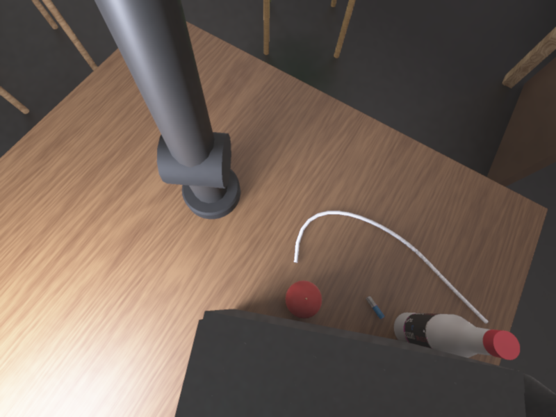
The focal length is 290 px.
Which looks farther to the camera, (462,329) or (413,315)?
(413,315)

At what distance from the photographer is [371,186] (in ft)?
2.085

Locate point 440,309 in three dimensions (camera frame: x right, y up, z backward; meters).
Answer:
(0.314, -0.195, -0.559)

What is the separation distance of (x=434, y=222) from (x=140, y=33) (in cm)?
60.8

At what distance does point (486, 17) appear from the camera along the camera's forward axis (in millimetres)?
1718

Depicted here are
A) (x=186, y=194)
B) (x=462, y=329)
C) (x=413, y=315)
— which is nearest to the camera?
(x=462, y=329)

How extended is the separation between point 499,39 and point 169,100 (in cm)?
211.5

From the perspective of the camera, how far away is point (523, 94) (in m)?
1.498

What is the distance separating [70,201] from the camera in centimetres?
59.7

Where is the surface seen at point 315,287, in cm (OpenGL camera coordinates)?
(6.6, -14.0, -51.5)

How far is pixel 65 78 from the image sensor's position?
1453 millimetres

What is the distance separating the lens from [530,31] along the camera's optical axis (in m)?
1.694

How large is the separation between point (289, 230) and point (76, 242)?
1.380 feet

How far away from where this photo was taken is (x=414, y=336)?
469mm

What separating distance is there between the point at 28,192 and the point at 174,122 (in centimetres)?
47.6

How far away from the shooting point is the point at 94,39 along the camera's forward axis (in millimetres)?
1540

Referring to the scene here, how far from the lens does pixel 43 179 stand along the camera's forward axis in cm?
60.9

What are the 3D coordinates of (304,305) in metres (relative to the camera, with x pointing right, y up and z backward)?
(0.046, -0.165, -0.494)

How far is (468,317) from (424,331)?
0.185 m

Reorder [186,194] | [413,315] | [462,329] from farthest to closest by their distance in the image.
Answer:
[186,194]
[413,315]
[462,329]

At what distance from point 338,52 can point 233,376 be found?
5.390ft

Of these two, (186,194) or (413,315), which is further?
(186,194)
